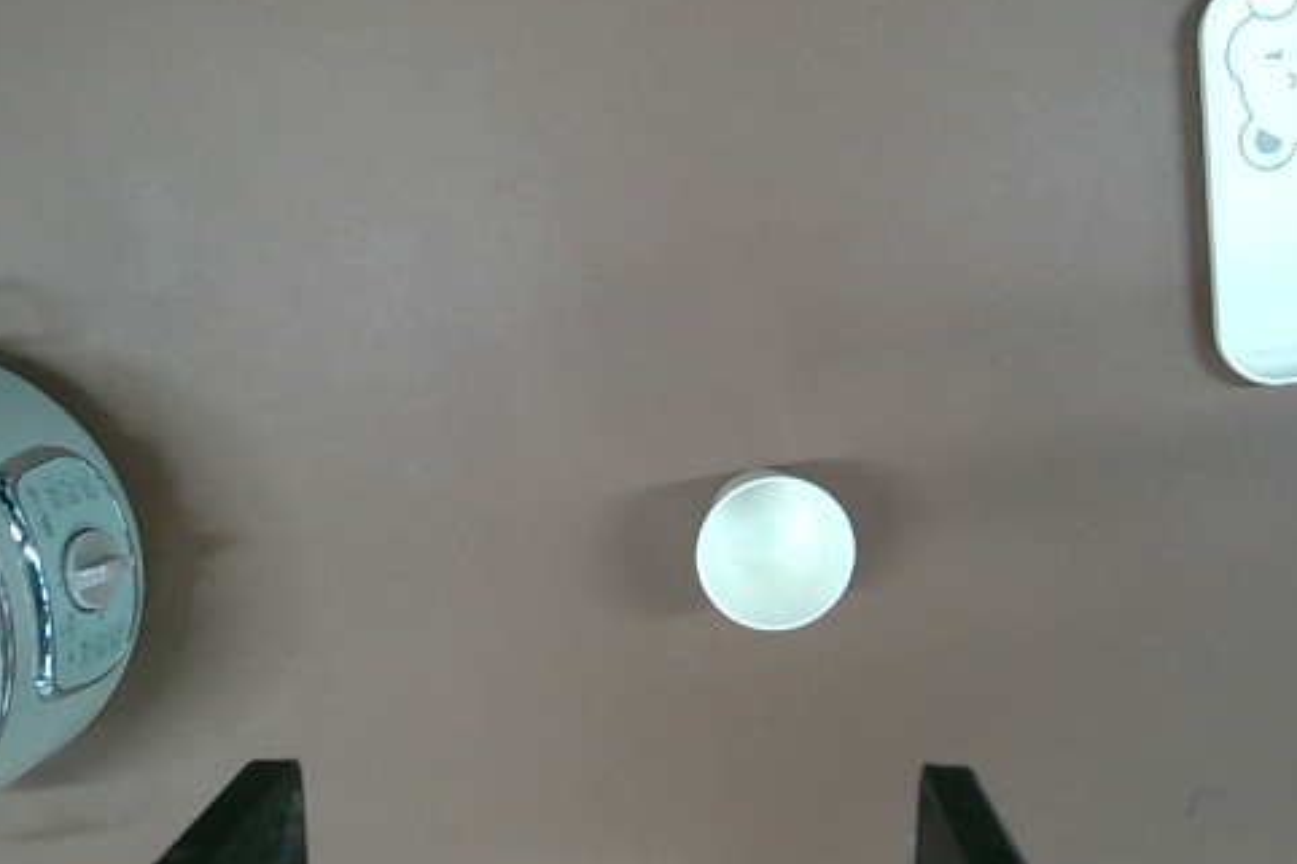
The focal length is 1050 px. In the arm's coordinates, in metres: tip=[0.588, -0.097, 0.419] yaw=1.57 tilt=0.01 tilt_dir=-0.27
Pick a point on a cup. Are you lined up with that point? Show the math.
Cup: pixel (779, 550)
Spot straight below the gripper: (660, 463)
Error right in the picture ≈ 0.061 m
Error up in the picture ≈ -0.039 m
Picture right, in the arm's axes = (cos(yaw), sin(yaw)) = (cos(1.57), sin(1.57)) = (0.001, 1.000)
Picture up, in the arm's axes = (-sin(yaw), cos(yaw)) = (-1.000, 0.001)
Move = error right * picture right + error up * picture up = 0.061 * (0.001, 1.000) + (-0.039) * (-1.000, 0.001) = (0.039, 0.061) m
Target = tip + move = (0.588, -0.097) + (0.039, 0.061) = (0.627, -0.036) m
Distance to move = sqrt(0.039^2 + 0.061^2) = 0.072 m
Lined up (within 0.02 m)? 0.072 >= 0.02, so no
